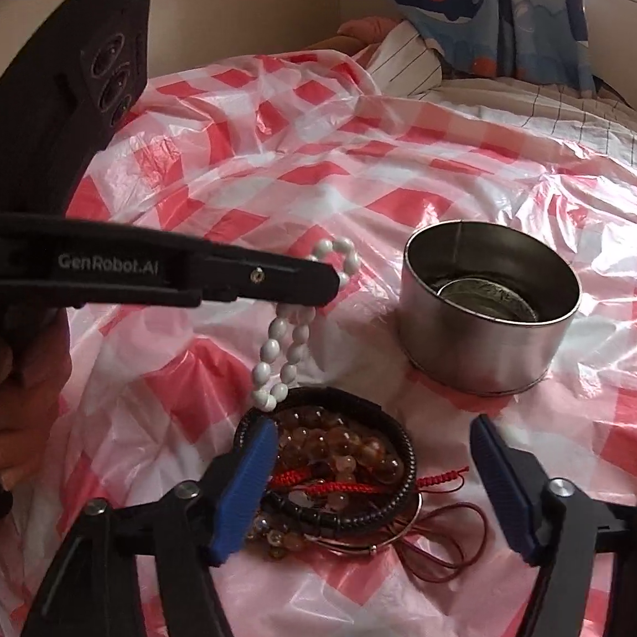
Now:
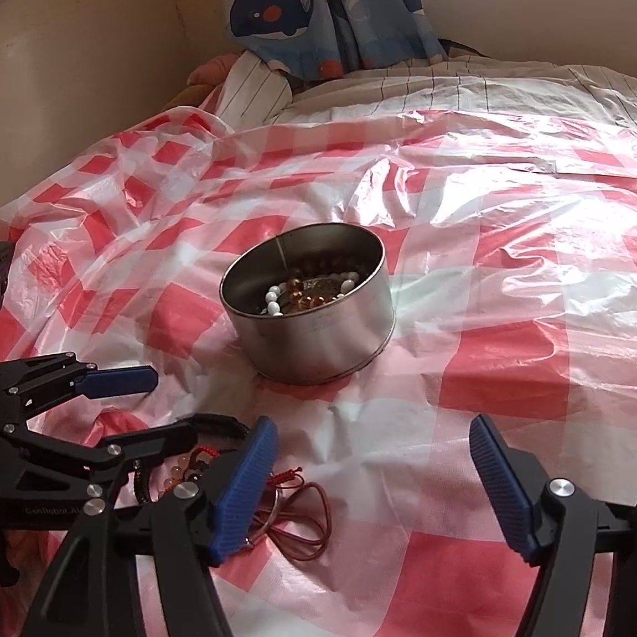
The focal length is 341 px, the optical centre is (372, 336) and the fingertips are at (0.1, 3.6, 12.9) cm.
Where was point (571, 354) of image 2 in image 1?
out of view
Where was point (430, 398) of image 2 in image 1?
[595, 447]
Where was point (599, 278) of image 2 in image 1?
out of view
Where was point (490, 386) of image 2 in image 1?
out of view
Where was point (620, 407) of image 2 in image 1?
out of view
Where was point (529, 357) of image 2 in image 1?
out of view
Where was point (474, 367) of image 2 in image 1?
[634, 428]
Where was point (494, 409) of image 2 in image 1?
out of view
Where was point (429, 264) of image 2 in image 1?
[589, 308]
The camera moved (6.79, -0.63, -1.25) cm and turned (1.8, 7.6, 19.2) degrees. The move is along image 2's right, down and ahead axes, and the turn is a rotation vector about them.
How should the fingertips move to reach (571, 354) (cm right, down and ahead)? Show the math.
Match in image 1: out of view, so can't triangulate
Depth by eye: about 13.8 cm
Right of the camera: about 9.2 cm
Down from the camera: about 0.8 cm
Offset = (right, down, depth) - fingertips = (9.2, 0.8, 13.8) - (0.1, 3.6, 12.9) = (9.1, -2.8, 0.9) cm
Between the fingers? no
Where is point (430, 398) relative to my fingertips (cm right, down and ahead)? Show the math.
Match in image 1: (595, 447)
Lens distortion: too large to triangulate
Depth by eye: about 14.7 cm
Right of the camera = (x - centre x) * depth / focal length = (430 - 372) * 14.7 / 341 = 2.5 cm
Down from the camera = (y - centre y) * depth / focal length = (398 - 336) * 14.7 / 341 = 2.7 cm
Offset = (right, down, depth) - fingertips = (2.5, 2.7, 14.7) - (0.1, 3.6, 12.9) = (2.4, -0.9, 1.8) cm
Between the fingers? no
